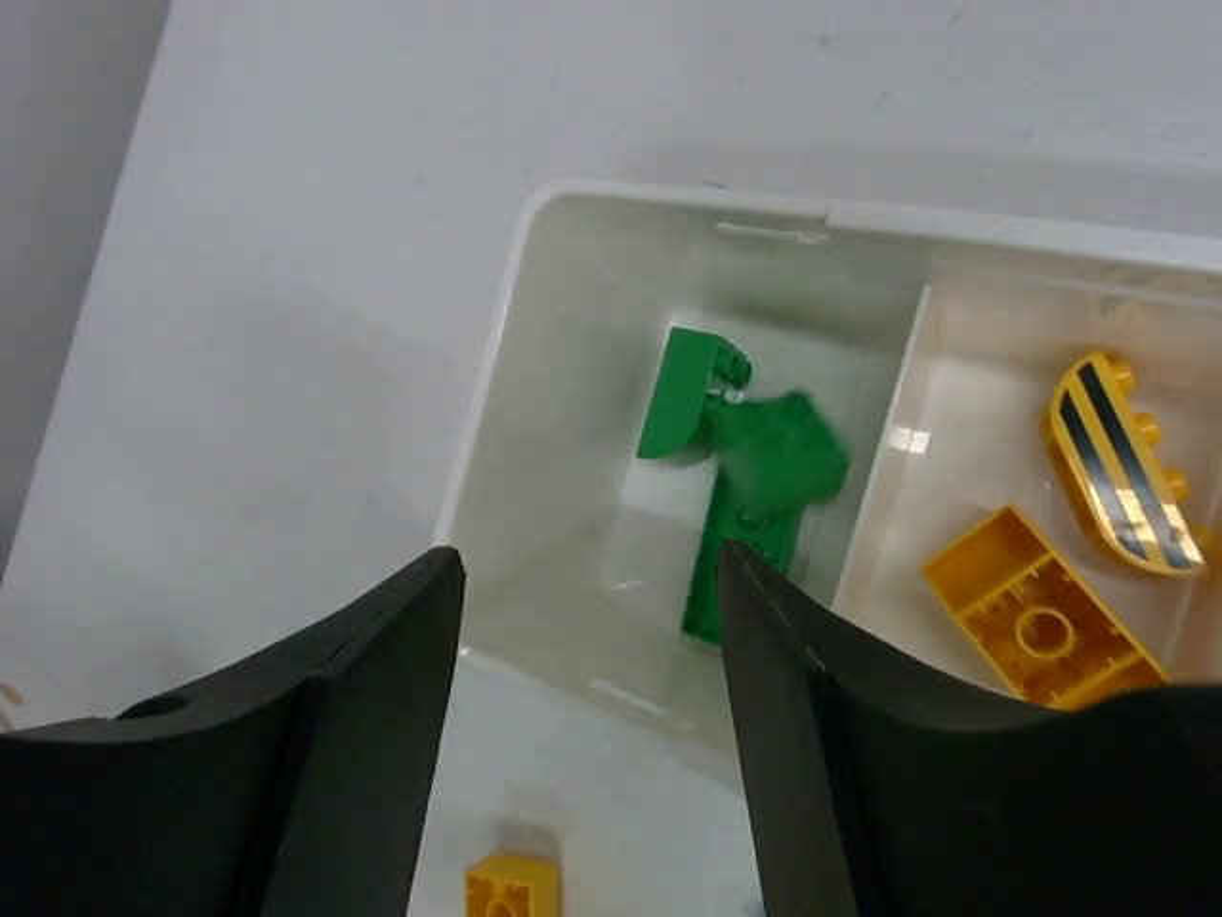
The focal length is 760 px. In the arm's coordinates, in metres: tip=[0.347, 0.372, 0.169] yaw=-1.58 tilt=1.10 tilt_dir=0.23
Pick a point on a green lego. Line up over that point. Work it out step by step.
Green lego: pixel (783, 459)
Spot straight below the gripper: (768, 574)
Gap right in the picture ≈ 0.013 m
Gap up in the picture ≈ 0.037 m
Picture right, in the arm's axes = (cos(yaw), sin(yaw)) = (cos(-1.58), sin(-1.58)) = (-0.009, -1.000)
Picture up, in the arm's axes = (-sin(yaw), cos(yaw)) = (1.000, -0.009)
Move = gap right * picture right + gap up * picture up = 0.013 * (-0.009, -1.000) + 0.037 * (1.000, -0.009) = (0.037, -0.013) m
New position = tip + move = (0.347, 0.372) + (0.037, -0.013) = (0.384, 0.359) m
Distance to move = sqrt(0.037^2 + (-0.013)^2) = 0.039 m
Lined up before moving (within 0.02 m)? 0.039 >= 0.02, so no
